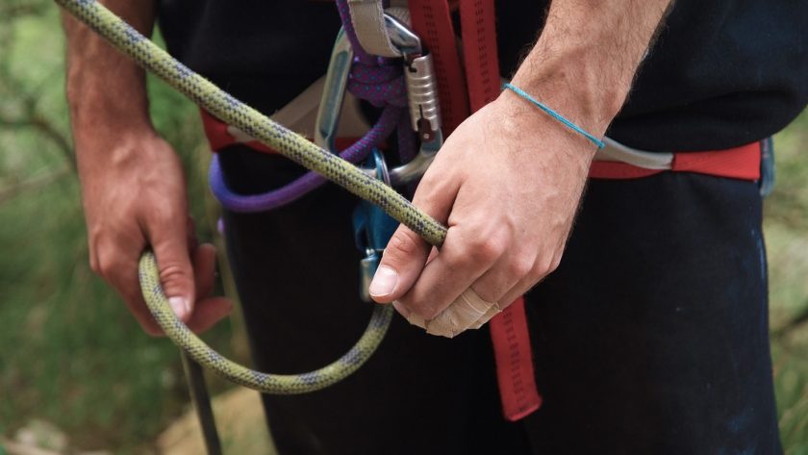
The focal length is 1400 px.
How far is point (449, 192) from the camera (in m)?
0.763
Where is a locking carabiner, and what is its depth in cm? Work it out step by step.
Position in the image: (415, 99)
Edges: (340, 30), (430, 163)
Size in pixels = sqrt((430 - 340)**2 + (163 - 30)**2) = 161 px
Actual size ~ 9.7 cm
Depth = focal length * actual size / size in pixels = 1400 * 9.7 / 161 = 84.3 cm
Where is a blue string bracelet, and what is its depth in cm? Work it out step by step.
Position in the image: (555, 114)
Edges: (503, 84), (604, 146)
Size in pixels = sqrt((604 - 503)**2 + (146 - 84)**2) = 119 px
Actual size ~ 6.5 cm
Depth = focal length * actual size / size in pixels = 1400 * 6.5 / 119 = 76.5 cm
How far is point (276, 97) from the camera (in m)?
0.941
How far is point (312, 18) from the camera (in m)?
0.896
